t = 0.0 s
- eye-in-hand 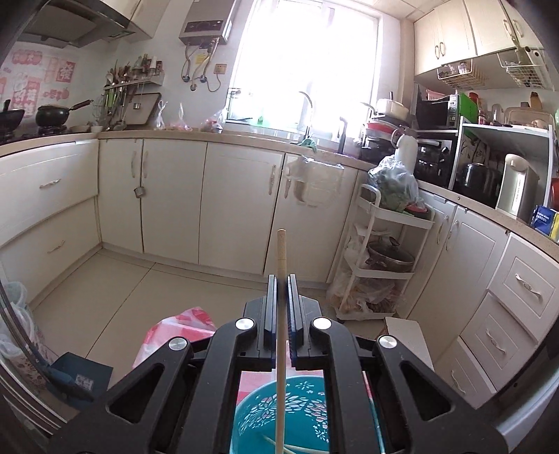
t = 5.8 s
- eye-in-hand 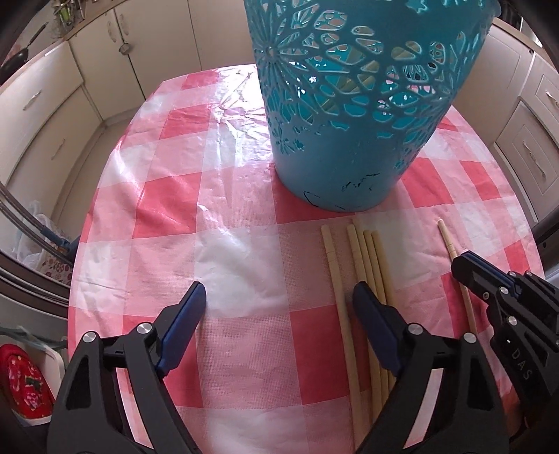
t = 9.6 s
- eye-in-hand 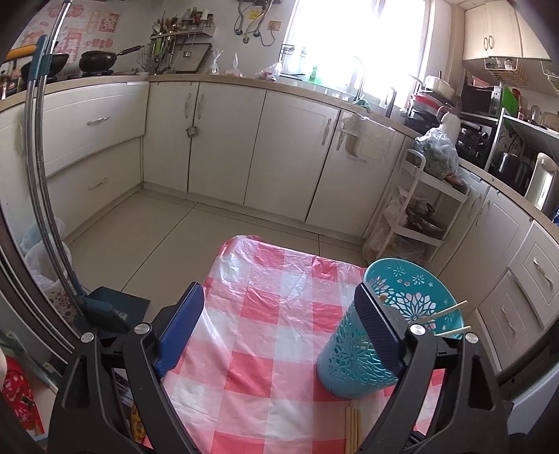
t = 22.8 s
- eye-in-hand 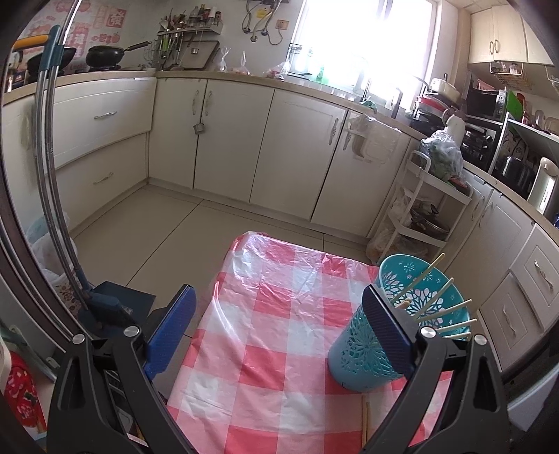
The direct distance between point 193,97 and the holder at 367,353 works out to 1247 millimeters.
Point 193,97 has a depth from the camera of 938 millimeters.
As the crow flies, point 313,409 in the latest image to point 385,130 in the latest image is 983 millimeters.
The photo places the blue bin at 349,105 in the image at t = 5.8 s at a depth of 67 millimeters.
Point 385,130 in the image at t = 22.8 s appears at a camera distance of 790 millimeters.
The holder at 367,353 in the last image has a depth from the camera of 171 millimeters.
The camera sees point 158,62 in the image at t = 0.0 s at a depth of 1088 millimeters.
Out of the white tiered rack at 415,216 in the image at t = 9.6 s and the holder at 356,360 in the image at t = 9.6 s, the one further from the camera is the white tiered rack.
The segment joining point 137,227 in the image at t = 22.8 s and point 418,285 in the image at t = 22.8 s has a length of 1169 millimeters.
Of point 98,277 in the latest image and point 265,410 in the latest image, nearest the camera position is point 265,410 in the latest image.
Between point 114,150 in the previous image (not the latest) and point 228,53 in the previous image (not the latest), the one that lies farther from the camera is point 228,53 in the previous image (not the latest).
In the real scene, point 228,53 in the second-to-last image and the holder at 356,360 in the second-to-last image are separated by 1579 millimeters, point to point.
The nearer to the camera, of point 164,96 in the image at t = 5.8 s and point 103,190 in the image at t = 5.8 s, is point 103,190 in the image at t = 5.8 s.
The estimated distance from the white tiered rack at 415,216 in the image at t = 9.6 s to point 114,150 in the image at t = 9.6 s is 1609 millimeters.
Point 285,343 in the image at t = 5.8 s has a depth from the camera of 104 millimeters.
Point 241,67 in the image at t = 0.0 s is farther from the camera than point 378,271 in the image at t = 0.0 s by 371 millimeters.
